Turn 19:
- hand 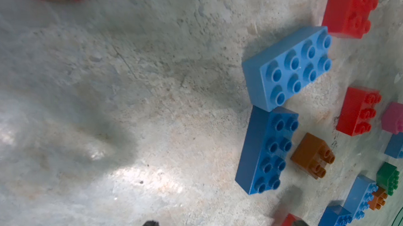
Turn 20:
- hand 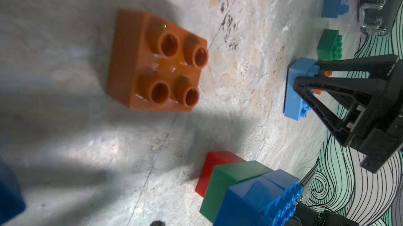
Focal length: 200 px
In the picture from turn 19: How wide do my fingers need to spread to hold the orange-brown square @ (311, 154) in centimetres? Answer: roughly 3.5 centimetres
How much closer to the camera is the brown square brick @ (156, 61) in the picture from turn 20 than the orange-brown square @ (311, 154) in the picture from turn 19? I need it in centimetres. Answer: 11.8 centimetres
